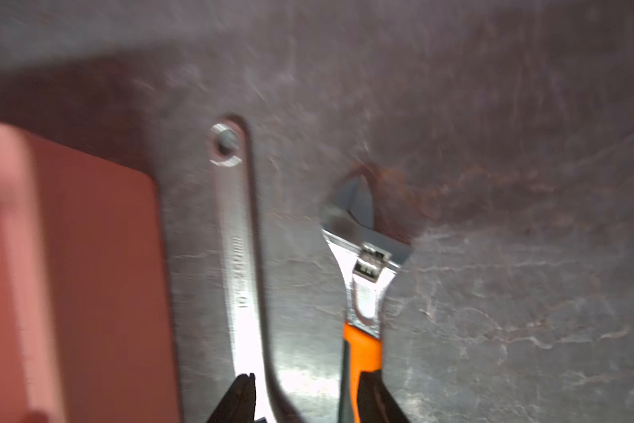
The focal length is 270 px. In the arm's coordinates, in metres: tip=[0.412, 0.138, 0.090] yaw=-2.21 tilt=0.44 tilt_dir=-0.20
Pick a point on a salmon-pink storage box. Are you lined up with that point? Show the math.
Salmon-pink storage box: at (46, 327)
Spot straight below the gripper: (329, 311)
Error right in the image ≈ -0.113 m
Error up in the image ≈ 0.012 m, ignoring height (the point only appears below the landing spot because of the viewpoint)
Image right, in the arm's axes = (cos(yaw), sin(yaw)) = (cos(-2.21), sin(-2.21)) = (-0.597, -0.803)
Image up, in the arm's axes = (-sin(yaw), cos(yaw)) = (0.803, -0.597)
Move = error right × image right + error up × image up = -0.113 × (-0.597, -0.803) + 0.012 × (0.803, -0.597) = (0.077, 0.084) m
New position = tip + move = (0.412, 0.138) + (0.077, 0.084) = (0.489, 0.222) m
Length of the move = √(0.077² + 0.084²) = 0.114 m
Lined up (within 0.02 m)? 0.114 ≥ 0.02, so no
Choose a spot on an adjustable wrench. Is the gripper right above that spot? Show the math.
Adjustable wrench: at (370, 255)
Spot straight below the gripper: (329, 311)
Error right in the image ≈ 0.025 m
Error up in the image ≈ 0.035 m
Image right, in the arm's axes = (cos(yaw), sin(yaw)) = (cos(-2.21), sin(-2.21)) = (-0.597, -0.803)
Image up, in the arm's axes = (-sin(yaw), cos(yaw)) = (0.803, -0.597)
Move = error right × image right + error up × image up = 0.025 × (-0.597, -0.803) + 0.035 × (0.803, -0.597) = (0.013, -0.041) m
New position = tip + move = (0.412, 0.138) + (0.013, -0.041) = (0.425, 0.097) m
Length of the move = √(0.013² + (-0.041)²) = 0.043 m
Lined up (within 0.02 m)? 0.043 ≥ 0.02, so no
